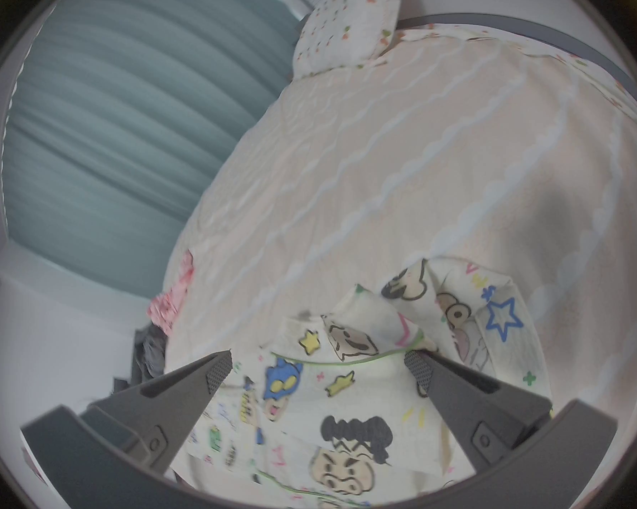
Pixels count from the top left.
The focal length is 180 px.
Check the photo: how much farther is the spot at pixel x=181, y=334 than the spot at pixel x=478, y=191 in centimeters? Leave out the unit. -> 34.2
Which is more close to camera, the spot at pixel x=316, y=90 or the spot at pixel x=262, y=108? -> spot at pixel x=316, y=90
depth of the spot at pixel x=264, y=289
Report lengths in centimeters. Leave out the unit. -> 24.5
